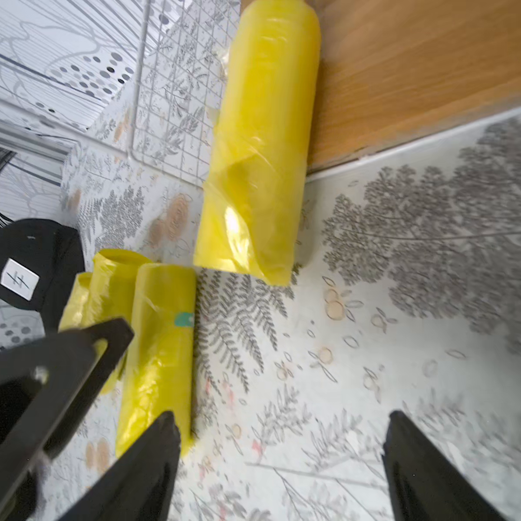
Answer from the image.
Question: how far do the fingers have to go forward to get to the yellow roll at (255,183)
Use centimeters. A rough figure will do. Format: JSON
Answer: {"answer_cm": 8}

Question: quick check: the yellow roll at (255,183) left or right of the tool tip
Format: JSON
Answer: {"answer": "left"}

